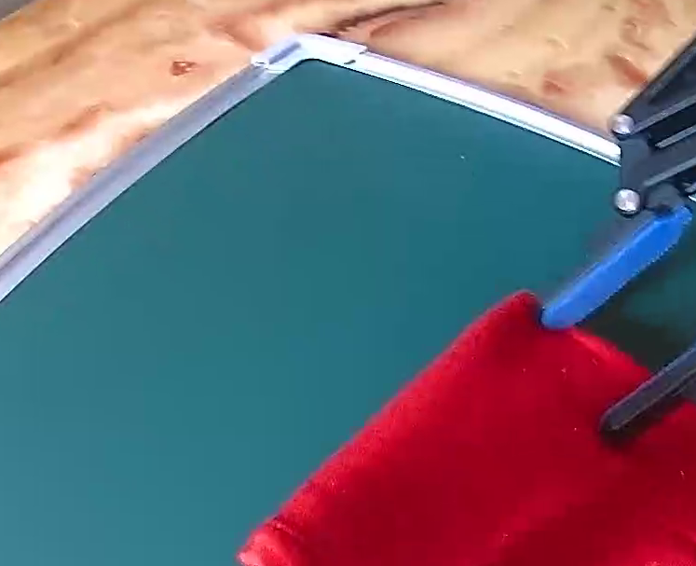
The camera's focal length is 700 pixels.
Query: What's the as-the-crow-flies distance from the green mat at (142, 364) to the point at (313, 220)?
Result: approximately 9.2 cm
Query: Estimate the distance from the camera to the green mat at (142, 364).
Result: approximately 22.7 cm
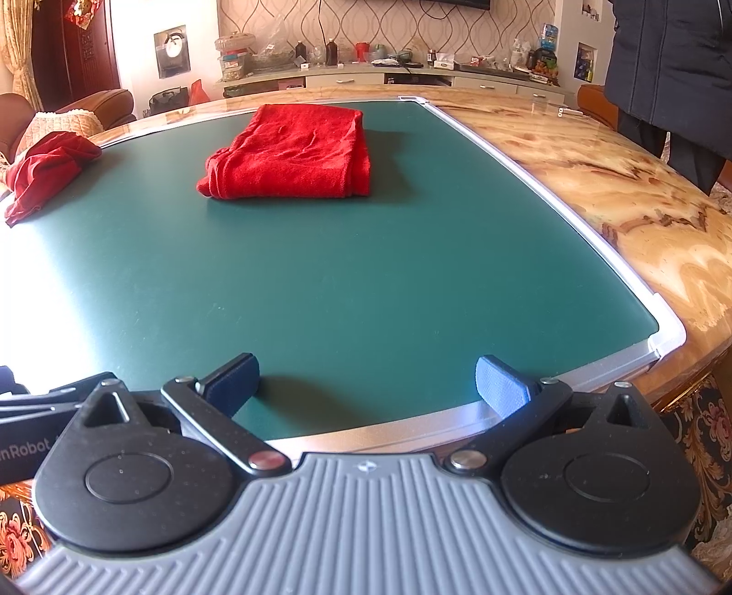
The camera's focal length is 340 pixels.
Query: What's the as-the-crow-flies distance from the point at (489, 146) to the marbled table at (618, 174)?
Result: approximately 23.6 cm
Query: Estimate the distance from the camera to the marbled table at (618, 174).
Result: approximately 40.4 cm
